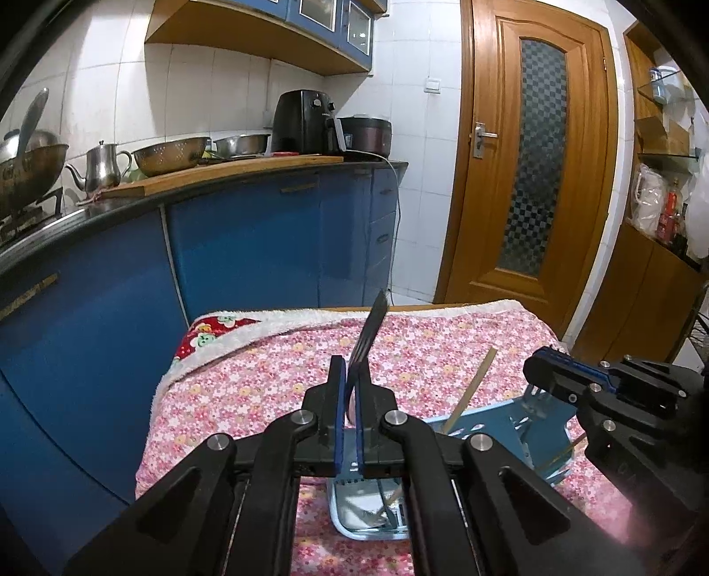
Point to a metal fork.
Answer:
(370, 330)

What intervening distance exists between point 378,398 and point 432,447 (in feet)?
0.10

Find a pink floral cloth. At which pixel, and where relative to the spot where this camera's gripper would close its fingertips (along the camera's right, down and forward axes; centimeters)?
(275, 377), offset (-9.1, 6.0, 16.9)

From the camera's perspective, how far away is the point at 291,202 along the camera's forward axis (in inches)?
25.51

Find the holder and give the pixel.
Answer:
[496, 428]

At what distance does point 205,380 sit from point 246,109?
44.50 inches

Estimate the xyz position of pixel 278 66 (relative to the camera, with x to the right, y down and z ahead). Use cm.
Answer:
(-35.9, -109.1, 91.8)

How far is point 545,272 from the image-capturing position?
1187 mm

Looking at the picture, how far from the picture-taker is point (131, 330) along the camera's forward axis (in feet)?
1.11

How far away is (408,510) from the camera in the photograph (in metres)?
0.05

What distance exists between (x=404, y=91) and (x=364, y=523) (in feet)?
5.26

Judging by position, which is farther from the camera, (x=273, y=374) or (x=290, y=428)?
(x=273, y=374)

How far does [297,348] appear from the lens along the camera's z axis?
34.5 cm

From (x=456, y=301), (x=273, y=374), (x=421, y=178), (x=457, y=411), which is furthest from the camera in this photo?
(x=456, y=301)

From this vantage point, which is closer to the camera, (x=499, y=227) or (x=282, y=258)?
(x=282, y=258)

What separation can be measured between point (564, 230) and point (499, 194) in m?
0.40

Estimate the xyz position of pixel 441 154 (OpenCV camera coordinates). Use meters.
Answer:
(0.449, -0.723, 1.215)

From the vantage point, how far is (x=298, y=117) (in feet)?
2.79

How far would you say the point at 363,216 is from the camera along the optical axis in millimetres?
1056

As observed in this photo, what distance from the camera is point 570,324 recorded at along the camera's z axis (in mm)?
1212

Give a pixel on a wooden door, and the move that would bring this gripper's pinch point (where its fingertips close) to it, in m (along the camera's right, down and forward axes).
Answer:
(532, 155), offset (0.862, -0.710, 0.845)
